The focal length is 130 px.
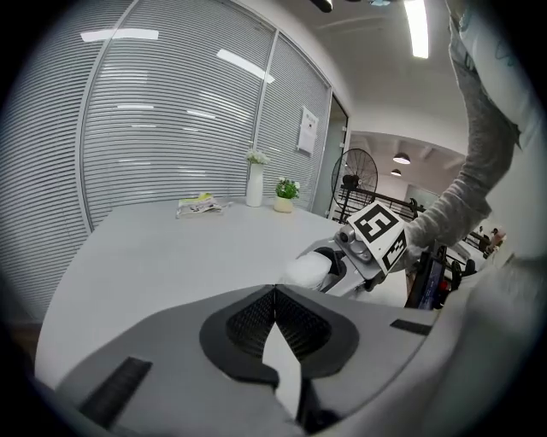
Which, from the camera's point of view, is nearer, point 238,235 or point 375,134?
point 238,235

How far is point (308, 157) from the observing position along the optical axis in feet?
4.881

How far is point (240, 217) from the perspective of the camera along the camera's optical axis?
0.545 metres

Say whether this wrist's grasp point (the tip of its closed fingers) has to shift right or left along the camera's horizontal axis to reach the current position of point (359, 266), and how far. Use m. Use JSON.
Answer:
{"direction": "right", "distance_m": 0.116}

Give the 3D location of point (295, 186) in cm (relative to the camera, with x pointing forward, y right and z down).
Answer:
(65.5, 10.4, -16.8)

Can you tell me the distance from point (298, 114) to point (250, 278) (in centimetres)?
153.6

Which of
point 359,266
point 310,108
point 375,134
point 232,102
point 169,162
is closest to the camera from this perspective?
point 359,266

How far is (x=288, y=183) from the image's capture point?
719mm

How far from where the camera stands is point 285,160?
1241 mm

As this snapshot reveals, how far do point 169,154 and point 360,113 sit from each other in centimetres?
321.0

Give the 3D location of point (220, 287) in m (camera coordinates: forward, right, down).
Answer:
(0.200, -0.097, 0.121)

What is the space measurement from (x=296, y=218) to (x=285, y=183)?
0.233 metres

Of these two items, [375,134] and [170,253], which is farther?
[375,134]

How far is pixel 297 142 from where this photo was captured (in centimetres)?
126.9

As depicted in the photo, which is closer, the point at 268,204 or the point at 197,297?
the point at 197,297

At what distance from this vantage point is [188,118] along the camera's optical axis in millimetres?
561

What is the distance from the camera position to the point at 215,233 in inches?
14.71

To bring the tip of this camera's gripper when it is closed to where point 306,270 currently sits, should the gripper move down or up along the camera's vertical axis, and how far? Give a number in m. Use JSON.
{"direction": "down", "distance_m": 0.022}

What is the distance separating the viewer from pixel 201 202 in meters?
0.612

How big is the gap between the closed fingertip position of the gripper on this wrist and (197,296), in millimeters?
166

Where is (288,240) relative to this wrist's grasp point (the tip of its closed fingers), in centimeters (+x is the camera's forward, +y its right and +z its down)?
(29.7, 3.4, 1.7)

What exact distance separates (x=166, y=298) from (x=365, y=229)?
13.04 inches

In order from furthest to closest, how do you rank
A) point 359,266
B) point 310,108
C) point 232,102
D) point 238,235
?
point 310,108 > point 232,102 > point 238,235 > point 359,266

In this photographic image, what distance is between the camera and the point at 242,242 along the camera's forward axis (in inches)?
13.85

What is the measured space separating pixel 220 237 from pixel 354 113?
3.288 metres

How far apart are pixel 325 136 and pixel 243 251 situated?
196.1 cm

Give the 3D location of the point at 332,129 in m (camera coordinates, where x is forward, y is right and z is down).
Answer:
(2.089, 1.099, -1.739)
